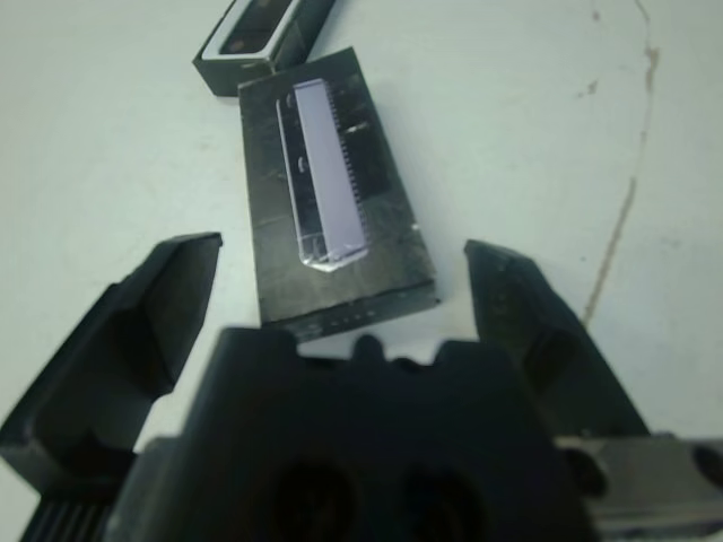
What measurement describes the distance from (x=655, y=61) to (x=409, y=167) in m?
0.109

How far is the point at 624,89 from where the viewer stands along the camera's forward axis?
0.128 m

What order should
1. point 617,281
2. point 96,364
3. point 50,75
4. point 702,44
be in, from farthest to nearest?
point 50,75 > point 702,44 > point 617,281 > point 96,364

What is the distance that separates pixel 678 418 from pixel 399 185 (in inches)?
3.90

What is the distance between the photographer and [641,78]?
0.129 metres

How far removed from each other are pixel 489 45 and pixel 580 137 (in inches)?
2.60

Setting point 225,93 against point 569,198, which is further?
point 225,93

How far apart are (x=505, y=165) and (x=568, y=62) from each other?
0.199 ft

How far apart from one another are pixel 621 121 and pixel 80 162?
0.882 feet

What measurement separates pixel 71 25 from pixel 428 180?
36.2cm

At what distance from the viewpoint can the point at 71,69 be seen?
249mm

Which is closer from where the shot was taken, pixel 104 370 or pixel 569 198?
pixel 104 370

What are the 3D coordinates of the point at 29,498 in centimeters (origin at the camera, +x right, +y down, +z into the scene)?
(-11.8, 8.6, 12.0)

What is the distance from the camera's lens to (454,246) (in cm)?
11.9

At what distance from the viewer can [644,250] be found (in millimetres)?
103

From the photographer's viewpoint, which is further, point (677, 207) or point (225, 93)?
point (225, 93)

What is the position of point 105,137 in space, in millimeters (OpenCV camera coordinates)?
(-142, -82, 199)

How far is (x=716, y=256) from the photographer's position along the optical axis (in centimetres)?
9.7

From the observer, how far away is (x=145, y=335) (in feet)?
0.252

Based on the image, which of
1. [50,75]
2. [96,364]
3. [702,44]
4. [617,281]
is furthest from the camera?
[50,75]

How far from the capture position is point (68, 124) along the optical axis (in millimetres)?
216

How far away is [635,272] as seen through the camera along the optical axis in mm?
101

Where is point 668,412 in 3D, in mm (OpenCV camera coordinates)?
(86, 37, 85)
